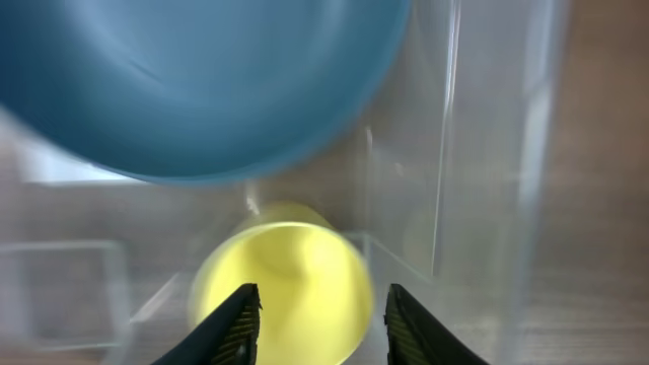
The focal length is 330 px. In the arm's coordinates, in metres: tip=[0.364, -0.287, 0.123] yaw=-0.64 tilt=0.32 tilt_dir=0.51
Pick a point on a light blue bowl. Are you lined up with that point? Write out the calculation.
Light blue bowl: pixel (188, 90)
Where the gripper would land: (297, 203)
Error right in the picture ≈ -0.064 m
Error up in the picture ≈ 0.071 m
Picture right, in the arm's axes = (cos(yaw), sin(yaw)) = (cos(-0.64), sin(-0.64)) = (0.802, -0.597)
Picture up, in the arm's axes = (-sin(yaw), cos(yaw)) = (0.597, 0.802)
Move = error right × picture right + error up × picture up = -0.064 × (0.802, -0.597) + 0.071 × (0.597, 0.802) = (-0.009, 0.095) m
Goal = tip + move = (0.364, -0.287) + (-0.009, 0.095) = (0.355, -0.192) m
Length of the move = √((-0.009)² + 0.095²) = 0.095 m
Lined up (within 0.02 m)? 0.095 ≥ 0.02, so no
